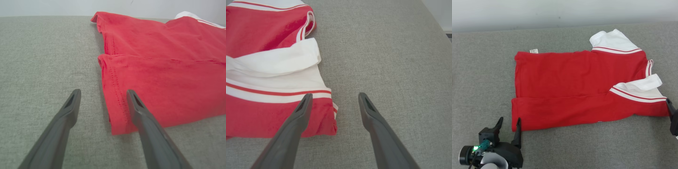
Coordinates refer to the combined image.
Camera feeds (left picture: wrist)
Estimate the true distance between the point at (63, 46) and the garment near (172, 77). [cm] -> 16.6 centimetres.
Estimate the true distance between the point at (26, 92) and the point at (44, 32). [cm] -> 14.3 centimetres.
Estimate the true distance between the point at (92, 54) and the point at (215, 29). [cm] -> 29.2 centimetres.
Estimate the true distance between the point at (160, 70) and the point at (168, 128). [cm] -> 7.2 centimetres.
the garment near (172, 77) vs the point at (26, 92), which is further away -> The garment near (172, 77).
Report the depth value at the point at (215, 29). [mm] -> 273 millimetres.
